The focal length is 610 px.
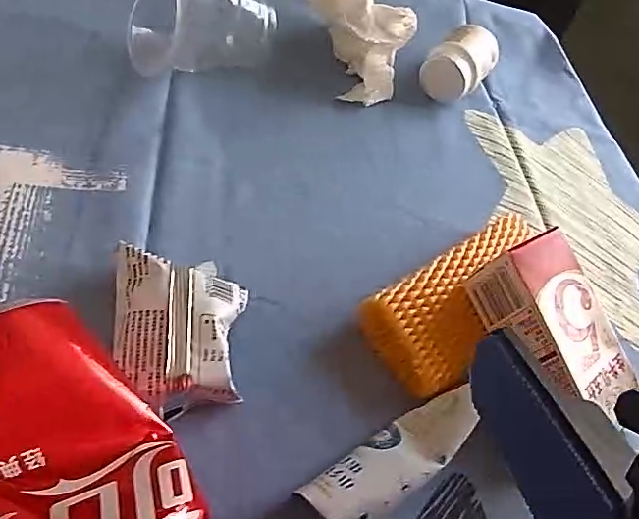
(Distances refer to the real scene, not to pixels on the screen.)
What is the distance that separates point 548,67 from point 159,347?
1.620 ft

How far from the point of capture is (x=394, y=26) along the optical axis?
1.340 ft

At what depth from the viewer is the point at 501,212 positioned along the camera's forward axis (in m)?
0.40

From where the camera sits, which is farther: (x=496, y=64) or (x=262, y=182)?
(x=496, y=64)

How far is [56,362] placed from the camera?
0.19m

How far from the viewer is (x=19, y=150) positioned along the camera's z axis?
305 mm

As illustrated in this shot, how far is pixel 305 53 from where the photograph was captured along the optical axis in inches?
17.67

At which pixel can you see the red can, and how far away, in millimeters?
[79, 458], 179 millimeters

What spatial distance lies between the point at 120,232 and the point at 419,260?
0.555 ft

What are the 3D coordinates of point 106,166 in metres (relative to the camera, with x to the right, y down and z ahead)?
(-0.118, -0.051, 0.320)

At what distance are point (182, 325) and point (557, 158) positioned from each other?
1.176 ft

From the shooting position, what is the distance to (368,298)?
0.977 feet

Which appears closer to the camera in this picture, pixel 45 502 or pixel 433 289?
pixel 45 502

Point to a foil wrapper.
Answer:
(177, 328)

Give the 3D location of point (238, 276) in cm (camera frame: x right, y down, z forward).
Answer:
(-4.1, 0.9, 30.5)

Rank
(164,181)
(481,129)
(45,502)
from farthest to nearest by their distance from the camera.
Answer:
(481,129), (164,181), (45,502)

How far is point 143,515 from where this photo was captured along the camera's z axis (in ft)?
0.55

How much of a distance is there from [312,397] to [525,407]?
0.18 metres

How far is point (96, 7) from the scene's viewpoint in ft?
1.30
